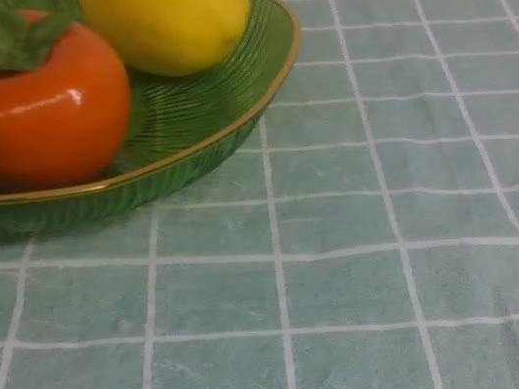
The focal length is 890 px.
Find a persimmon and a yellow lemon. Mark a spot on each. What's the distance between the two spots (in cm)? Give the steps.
Persimmon: pixel (16, 80), depth ≈ 34.1 cm
Yellow lemon: pixel (165, 1), depth ≈ 40.3 cm
Difference across the image ≈ 7.1 cm
Depth difference = 40.3 − 34.1 = 6.2 cm
Straight-line distance = √(difference across the image² + depth difference²) = √(7.1² + 6.2²) = 9.4 cm
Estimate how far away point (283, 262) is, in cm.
33.9
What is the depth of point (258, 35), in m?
0.429
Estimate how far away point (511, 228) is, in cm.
35.1
